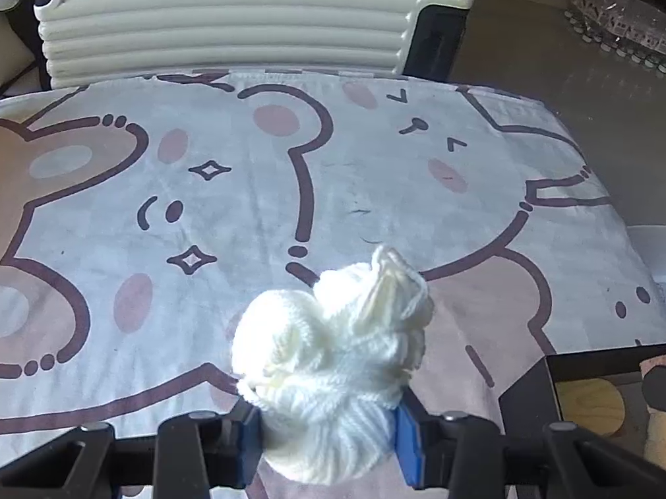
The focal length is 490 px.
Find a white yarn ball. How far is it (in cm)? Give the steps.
Location: (324, 362)
Edges: (312, 289), (381, 458)
Apparent span = √((381 - 312)² + (458 - 289)²) = 183 px
True span ≈ 5.2 cm
Distance from the camera = focal length · true span / apparent span = 490 · 5.2 / 183 = 13.9 cm
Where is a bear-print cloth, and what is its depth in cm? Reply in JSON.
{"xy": [93, 243], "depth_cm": 36.8}
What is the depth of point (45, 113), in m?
0.449
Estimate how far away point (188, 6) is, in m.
0.438
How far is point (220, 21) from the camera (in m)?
0.462
